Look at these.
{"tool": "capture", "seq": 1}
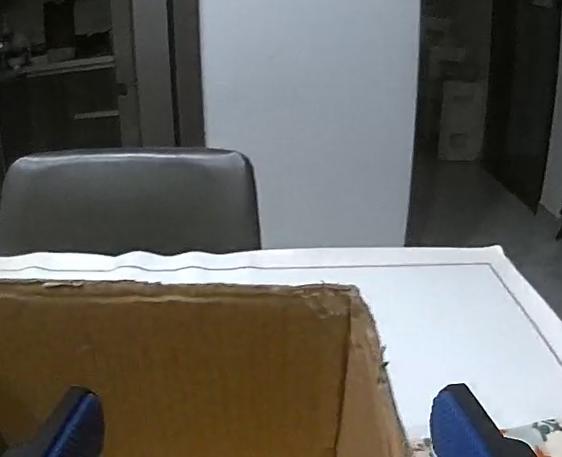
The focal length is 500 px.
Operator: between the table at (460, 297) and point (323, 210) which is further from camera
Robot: Point (323, 210) lies farther out.
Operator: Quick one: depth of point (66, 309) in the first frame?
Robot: Point (66, 309) in the first frame sits about 22.3 cm away.
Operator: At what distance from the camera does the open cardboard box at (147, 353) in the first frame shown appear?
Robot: Around 23.3 cm.
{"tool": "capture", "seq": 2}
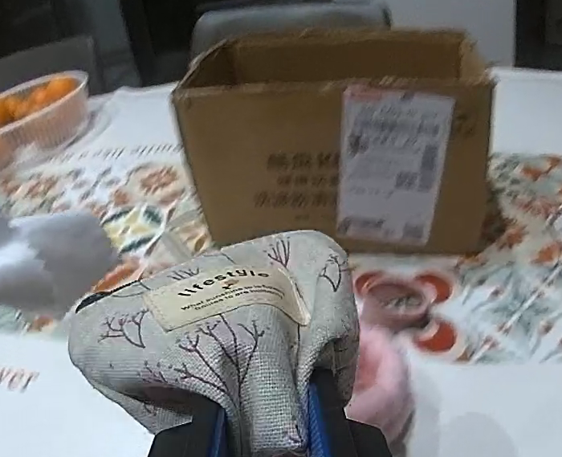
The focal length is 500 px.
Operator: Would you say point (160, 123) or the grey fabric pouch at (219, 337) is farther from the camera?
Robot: I think point (160, 123).
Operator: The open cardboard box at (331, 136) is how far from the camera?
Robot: Roughly 34.4 cm.
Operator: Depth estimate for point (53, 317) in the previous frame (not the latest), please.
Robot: I'd say 22.5 cm.
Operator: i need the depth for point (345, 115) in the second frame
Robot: 33.1 cm or so.
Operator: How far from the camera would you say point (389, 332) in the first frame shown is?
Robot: 43.5 cm from the camera.
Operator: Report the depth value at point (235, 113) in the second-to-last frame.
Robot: That's 132.2 cm.
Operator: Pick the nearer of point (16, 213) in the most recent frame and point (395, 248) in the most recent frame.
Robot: It looks like point (395, 248) in the most recent frame is nearer.
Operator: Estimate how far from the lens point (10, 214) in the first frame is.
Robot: I'd say 60.9 cm.
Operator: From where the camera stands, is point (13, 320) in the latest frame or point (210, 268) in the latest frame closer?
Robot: Point (210, 268) in the latest frame sits closer.
